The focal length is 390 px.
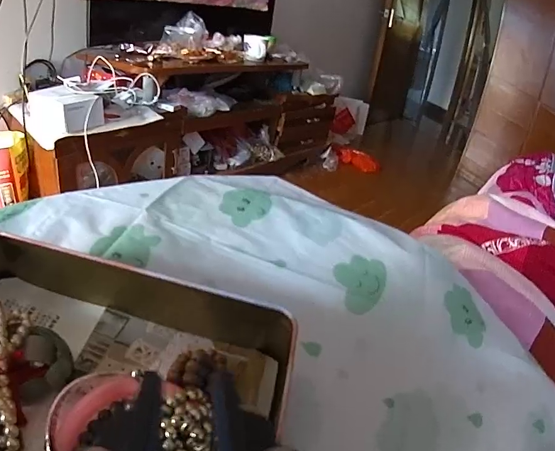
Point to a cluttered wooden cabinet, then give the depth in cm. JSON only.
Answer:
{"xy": [170, 134], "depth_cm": 119.6}

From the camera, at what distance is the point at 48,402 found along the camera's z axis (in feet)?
0.512

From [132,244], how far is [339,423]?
190 millimetres

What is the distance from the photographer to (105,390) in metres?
0.154

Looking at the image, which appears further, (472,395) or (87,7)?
(87,7)

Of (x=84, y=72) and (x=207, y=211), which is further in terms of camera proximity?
(x=84, y=72)

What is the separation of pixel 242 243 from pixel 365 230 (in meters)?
0.123

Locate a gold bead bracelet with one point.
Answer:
(188, 424)

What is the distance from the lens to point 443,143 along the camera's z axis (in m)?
3.568

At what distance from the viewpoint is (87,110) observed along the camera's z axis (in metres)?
0.874

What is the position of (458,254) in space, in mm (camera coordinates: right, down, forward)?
(257, 30, 499)

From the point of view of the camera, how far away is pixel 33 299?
0.677 feet

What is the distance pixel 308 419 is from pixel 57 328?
15.8cm

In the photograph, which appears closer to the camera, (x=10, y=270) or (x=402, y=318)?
(x=10, y=270)

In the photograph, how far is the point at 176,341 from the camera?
0.213 metres

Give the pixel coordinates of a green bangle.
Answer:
(60, 355)

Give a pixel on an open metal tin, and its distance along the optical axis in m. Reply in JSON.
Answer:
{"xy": [132, 280], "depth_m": 0.200}

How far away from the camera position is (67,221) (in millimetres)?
271

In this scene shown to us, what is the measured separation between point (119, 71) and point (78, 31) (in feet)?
0.920

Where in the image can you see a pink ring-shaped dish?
[85, 405]

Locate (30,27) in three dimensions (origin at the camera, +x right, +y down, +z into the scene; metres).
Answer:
(-0.773, -0.728, 0.995)

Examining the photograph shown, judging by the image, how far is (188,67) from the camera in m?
1.122
